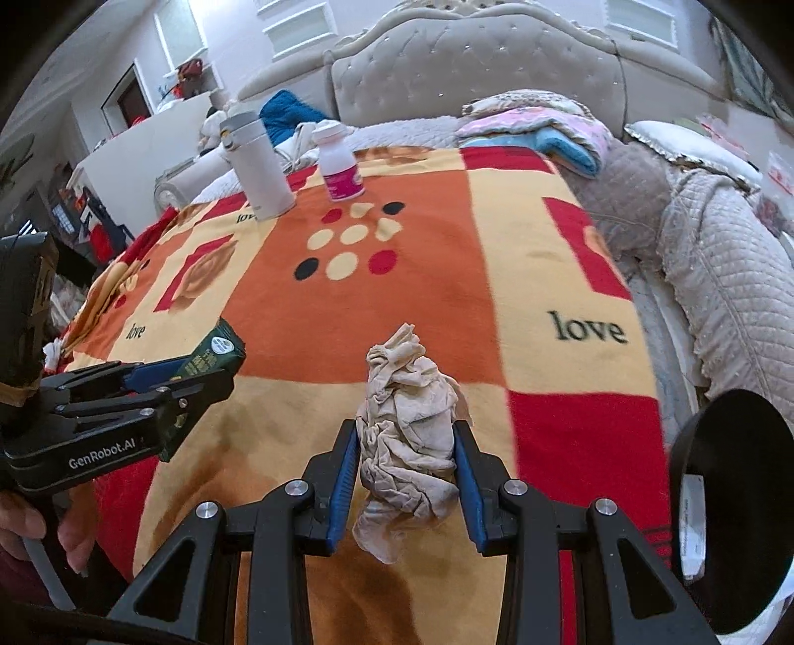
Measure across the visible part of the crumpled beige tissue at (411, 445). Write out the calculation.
Real size ≈ 3.4 cm
Edges: (358, 438), (453, 451)
Size in pixels = √((453 − 358)² + (451 − 438)²) = 96 px
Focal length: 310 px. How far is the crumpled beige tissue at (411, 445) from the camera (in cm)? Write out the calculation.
Distance from the camera = focal length × real size ÷ size in pixels = 310 × 3.4 ÷ 96 = 11.0 cm
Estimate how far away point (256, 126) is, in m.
0.290
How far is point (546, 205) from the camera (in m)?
0.275
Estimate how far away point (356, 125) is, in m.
1.279
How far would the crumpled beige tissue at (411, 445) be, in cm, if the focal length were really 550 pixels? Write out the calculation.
Distance from the camera = focal length × real size ÷ size in pixels = 550 × 3.4 ÷ 96 = 19.5 cm
